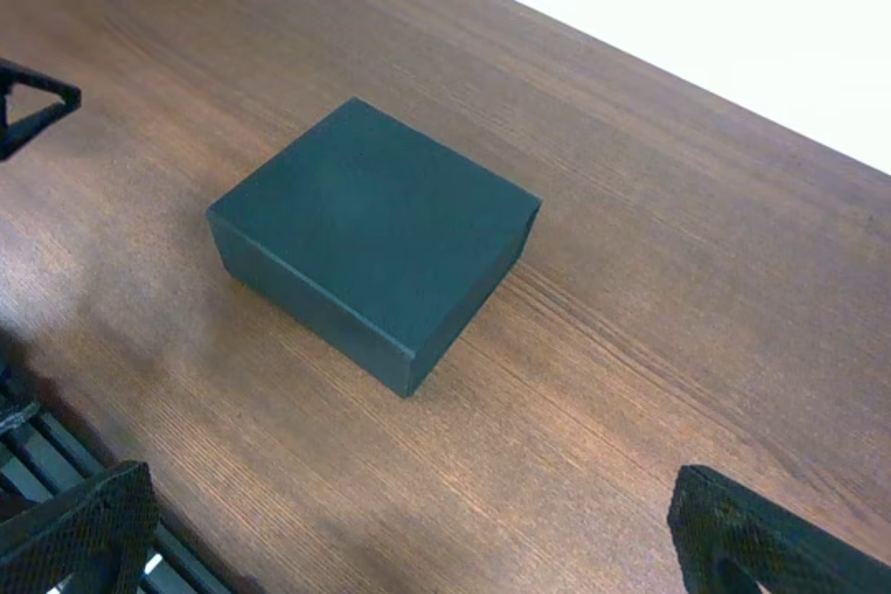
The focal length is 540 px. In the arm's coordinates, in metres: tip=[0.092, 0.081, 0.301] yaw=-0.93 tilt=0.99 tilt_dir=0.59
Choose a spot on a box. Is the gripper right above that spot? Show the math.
Box: pixel (372, 230)
Going straight down, the gripper lands at: (379, 590)
Offset right in the image ~ -0.017 m
Offset up in the image ~ 0.241 m
Image right, in the arm's axes = (cos(yaw), sin(yaw)) = (cos(-0.93), sin(-0.93)) = (0.598, -0.802)
Image up, in the arm's axes = (-sin(yaw), cos(yaw)) = (0.802, 0.598)
Move = offset right * image right + offset up * image up = -0.017 * (0.598, -0.802) + 0.241 * (0.802, 0.598) = (0.183, 0.158) m
New position = tip + move = (0.092, 0.081) + (0.183, 0.158) = (0.275, 0.239) m
Distance to move = sqrt(0.183**2 + 0.158**2) = 0.242 m
Lined up (within 0.02 m)? 0.242 >= 0.02, so no
